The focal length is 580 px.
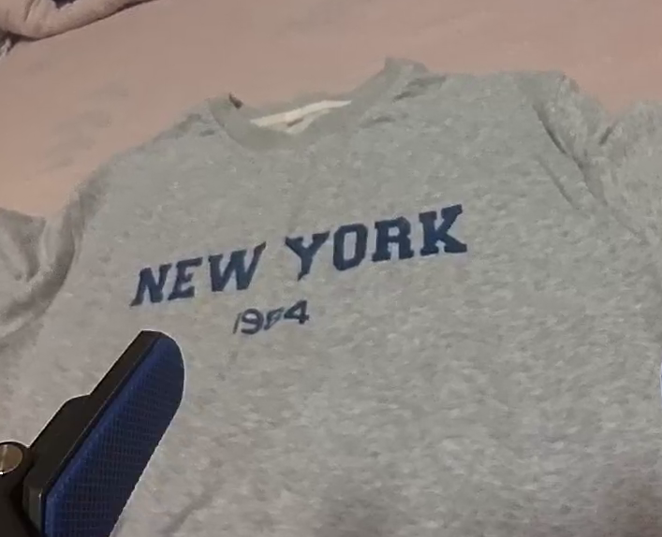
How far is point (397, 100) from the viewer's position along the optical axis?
0.391 m

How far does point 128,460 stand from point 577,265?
0.234 metres

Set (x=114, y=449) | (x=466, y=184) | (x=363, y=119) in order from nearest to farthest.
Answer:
(x=114, y=449)
(x=466, y=184)
(x=363, y=119)

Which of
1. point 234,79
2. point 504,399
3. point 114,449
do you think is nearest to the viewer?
point 114,449

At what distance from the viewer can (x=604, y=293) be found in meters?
0.250

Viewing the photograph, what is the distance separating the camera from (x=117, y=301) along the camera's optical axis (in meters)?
0.364

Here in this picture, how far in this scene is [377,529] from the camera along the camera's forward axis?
0.718ft

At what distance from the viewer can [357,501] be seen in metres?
0.230

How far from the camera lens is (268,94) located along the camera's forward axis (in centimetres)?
47.3

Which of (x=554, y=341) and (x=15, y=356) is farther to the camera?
(x=15, y=356)

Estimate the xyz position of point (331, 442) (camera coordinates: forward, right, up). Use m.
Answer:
(0.252, -0.002, -0.078)

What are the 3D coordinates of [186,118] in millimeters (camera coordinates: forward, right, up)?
(454, -121, 119)

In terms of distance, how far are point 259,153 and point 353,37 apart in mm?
162

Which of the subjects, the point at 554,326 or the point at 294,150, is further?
the point at 294,150

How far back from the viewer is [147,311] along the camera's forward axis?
13.76 inches

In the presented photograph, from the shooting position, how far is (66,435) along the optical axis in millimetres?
83

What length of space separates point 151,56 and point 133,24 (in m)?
0.140

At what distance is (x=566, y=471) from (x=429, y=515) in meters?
0.056

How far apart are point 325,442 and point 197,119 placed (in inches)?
11.72

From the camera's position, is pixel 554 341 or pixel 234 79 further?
pixel 234 79

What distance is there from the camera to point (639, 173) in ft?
0.926

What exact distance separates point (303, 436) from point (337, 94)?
10.56 inches

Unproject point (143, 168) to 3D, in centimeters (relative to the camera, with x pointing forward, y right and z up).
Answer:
(45.1, -15.4, 7.6)
